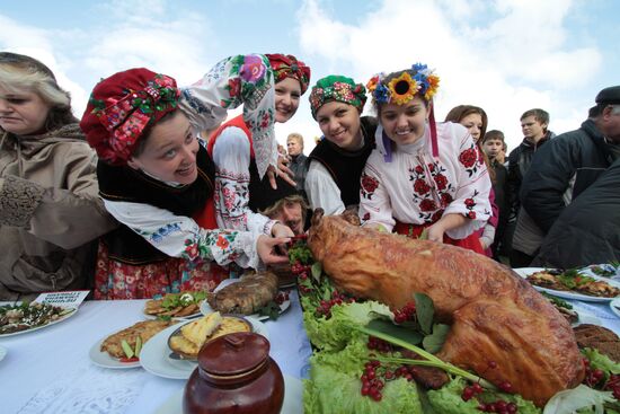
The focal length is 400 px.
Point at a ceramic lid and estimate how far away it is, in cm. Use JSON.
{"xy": [233, 353], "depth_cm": 56.8}
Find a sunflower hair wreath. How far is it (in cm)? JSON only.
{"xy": [405, 86], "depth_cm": 133.0}
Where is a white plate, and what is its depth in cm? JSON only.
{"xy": [162, 352], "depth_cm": 84.5}
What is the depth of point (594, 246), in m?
1.788
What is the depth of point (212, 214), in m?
1.383
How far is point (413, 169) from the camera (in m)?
1.480
